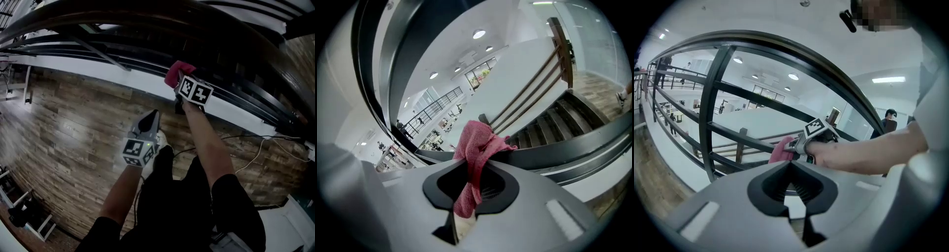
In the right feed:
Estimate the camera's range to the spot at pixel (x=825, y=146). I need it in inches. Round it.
It's 7 inches away.

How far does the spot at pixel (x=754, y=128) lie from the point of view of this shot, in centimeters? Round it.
Its depth is about 165 centimeters.

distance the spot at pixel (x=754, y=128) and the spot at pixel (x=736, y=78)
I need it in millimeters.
My estimate is 5881 millimeters.

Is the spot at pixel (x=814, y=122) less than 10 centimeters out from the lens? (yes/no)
no

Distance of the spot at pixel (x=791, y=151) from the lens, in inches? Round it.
I'd say 11 inches.

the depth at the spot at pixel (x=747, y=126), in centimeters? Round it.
I'd estimate 162 centimeters.

